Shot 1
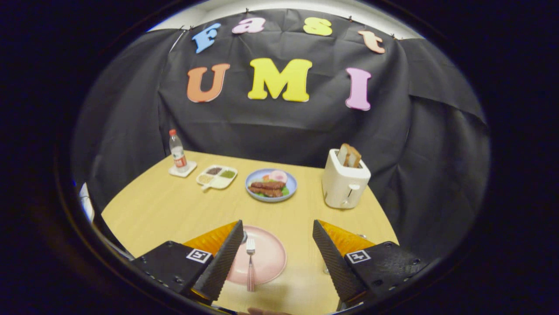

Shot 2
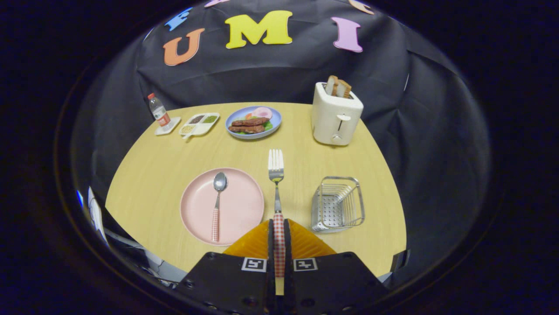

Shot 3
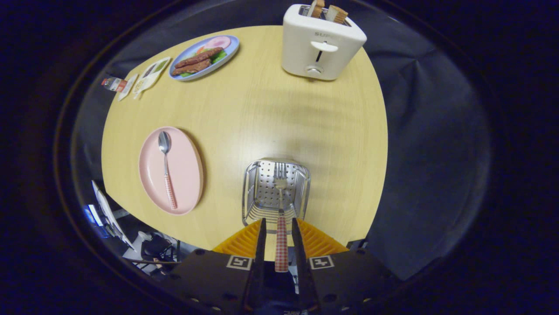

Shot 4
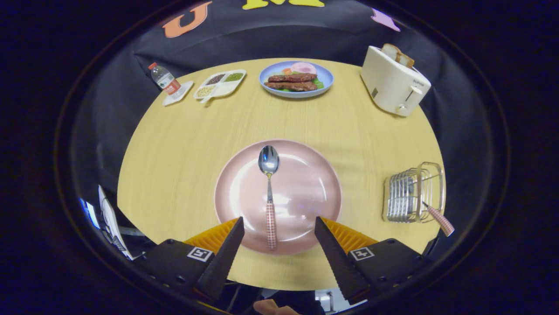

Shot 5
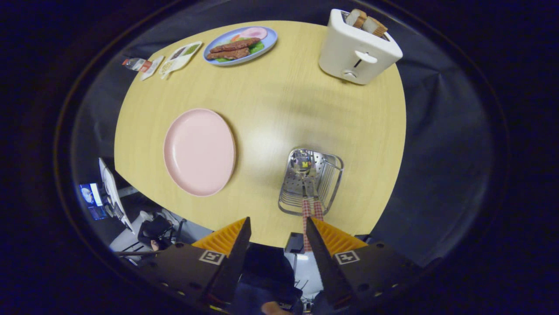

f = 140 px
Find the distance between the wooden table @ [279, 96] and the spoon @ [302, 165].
Straight line: 17.0 cm.
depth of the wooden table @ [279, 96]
About 26.5 cm from the camera.
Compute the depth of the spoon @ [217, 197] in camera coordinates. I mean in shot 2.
29.3 cm.
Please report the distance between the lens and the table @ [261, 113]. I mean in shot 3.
About 25.1 cm.
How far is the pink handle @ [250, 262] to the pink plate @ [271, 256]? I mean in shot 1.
About 5.6 cm apart.
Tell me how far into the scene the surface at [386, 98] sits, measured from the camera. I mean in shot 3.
Roughly 26.7 cm from the viewpoint.
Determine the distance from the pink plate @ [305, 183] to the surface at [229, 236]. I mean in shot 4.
It comes to 15.6 cm.
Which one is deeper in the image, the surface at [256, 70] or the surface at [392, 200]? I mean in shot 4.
Looks like the surface at [256, 70].
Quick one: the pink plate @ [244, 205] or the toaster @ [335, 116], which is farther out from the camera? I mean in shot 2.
I'd go with the toaster.
